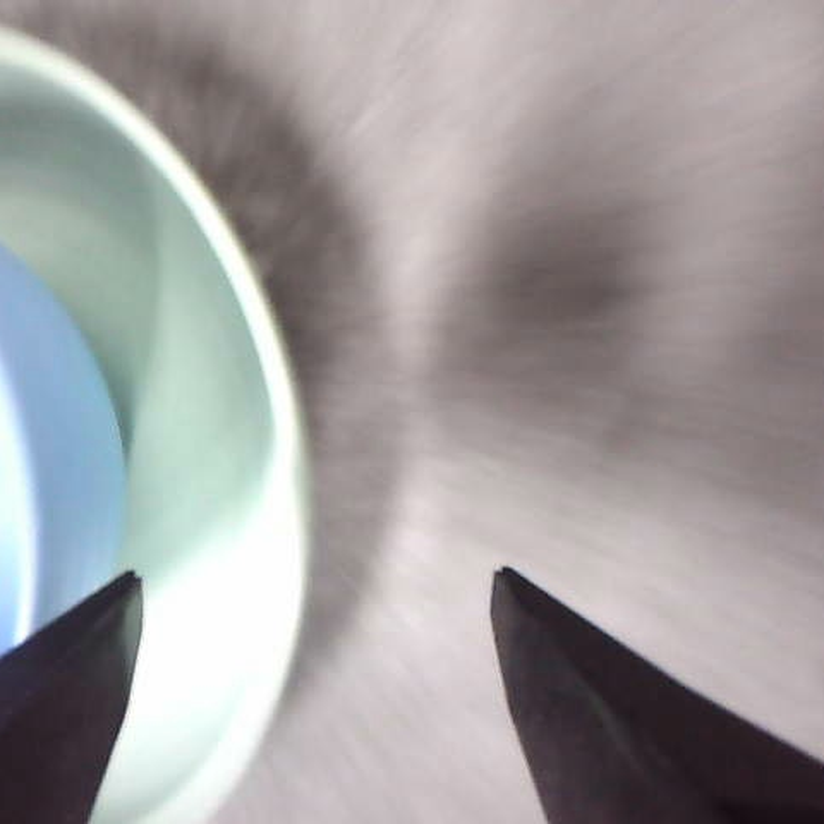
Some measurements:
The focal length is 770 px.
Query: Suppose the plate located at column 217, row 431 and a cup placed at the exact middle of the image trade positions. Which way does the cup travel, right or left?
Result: left
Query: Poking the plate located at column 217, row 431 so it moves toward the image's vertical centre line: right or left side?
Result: left
